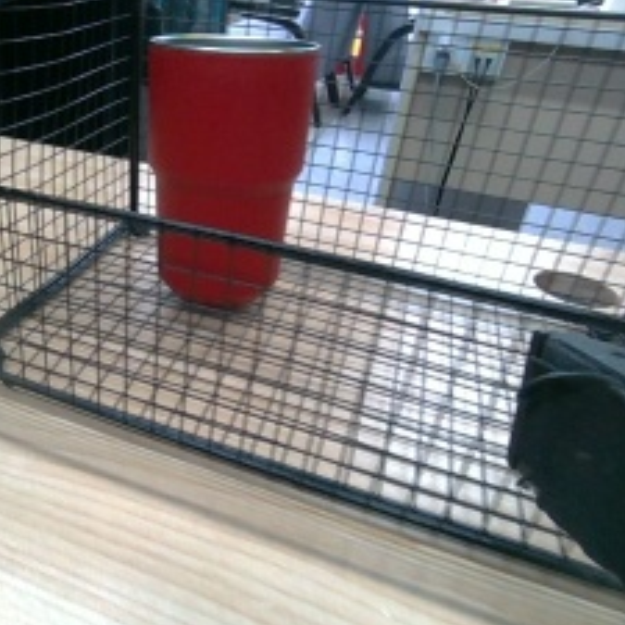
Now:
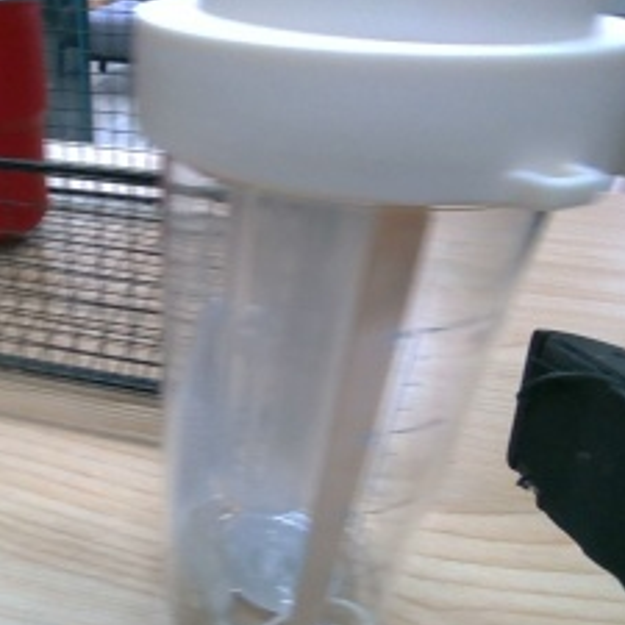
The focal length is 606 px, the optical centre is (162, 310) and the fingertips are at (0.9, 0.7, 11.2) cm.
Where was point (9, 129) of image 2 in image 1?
[257, 195]
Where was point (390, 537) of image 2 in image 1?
out of view
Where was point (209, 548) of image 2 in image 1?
out of view
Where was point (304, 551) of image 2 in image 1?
out of view
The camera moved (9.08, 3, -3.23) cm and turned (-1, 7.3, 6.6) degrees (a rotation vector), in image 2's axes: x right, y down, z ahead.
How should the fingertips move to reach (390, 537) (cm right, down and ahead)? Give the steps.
In image 1: out of view, so can't triangulate
Depth by eye ≈ 20.4 cm
Right of the camera = (x - centre x) · depth / focal length = (390 - 162) · 20.4 / 606 = 7.7 cm
Down from the camera = (y - centre y) · depth / focal length = (537 - 310) · 20.4 / 606 = 7.6 cm
From the fingertips = (right, down, depth) - fingertips = (7.7, 7.6, 20.4) - (0.9, 0.7, 11.2) = (6.8, 6.9, 9.2) cm
Would closing now pinch that exact spot? no
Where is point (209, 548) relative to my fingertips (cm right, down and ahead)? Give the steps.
In image 1: out of view, so can't triangulate
Depth by eye ≈ 17.1 cm
Right of the camera = (x - centre x) · depth / focal length = (209 - 162) · 17.1 / 606 = 1.3 cm
Down from the camera = (y - centre y) · depth / focal length = (548 - 310) · 17.1 / 606 = 6.7 cm
From the fingertips = (right, down, depth) - fingertips = (1.3, 6.7, 17.1) - (0.9, 0.7, 11.2) = (0.4, 6.0, 5.9) cm
Would closing now pinch that exact spot? no
